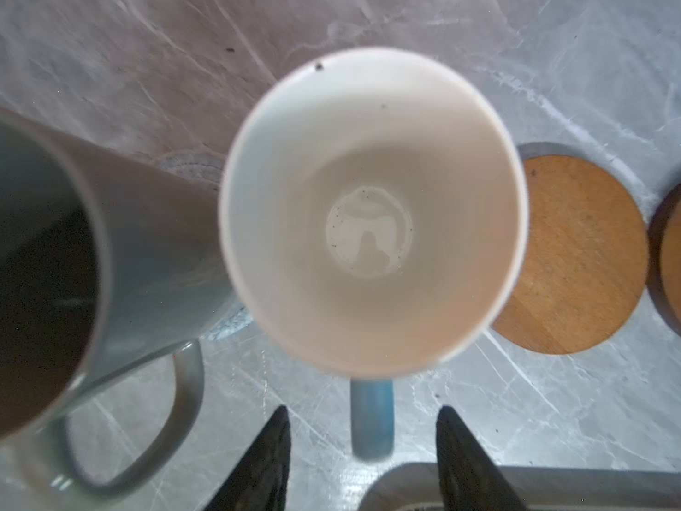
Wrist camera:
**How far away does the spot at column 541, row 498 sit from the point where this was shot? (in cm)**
Estimated at 18.5 centimeters.

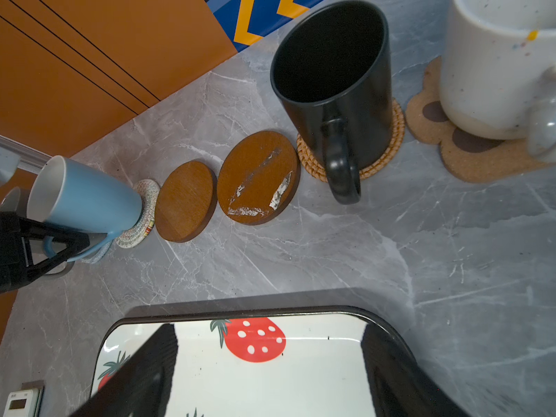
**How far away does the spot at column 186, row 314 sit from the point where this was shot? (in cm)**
Estimated at 27.2 centimeters.

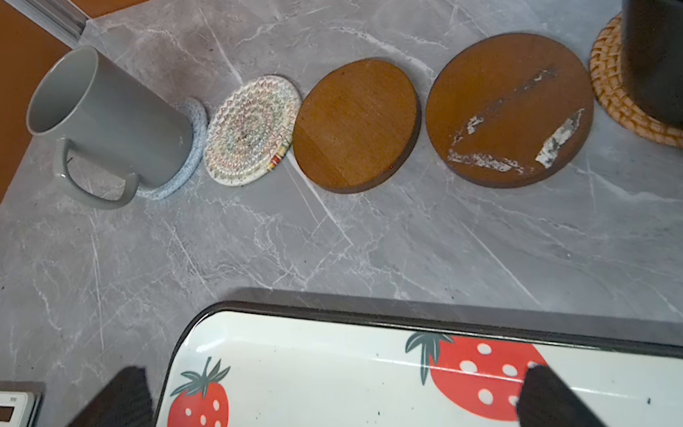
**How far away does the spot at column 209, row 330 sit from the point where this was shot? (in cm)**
Estimated at 35.9 centimeters.

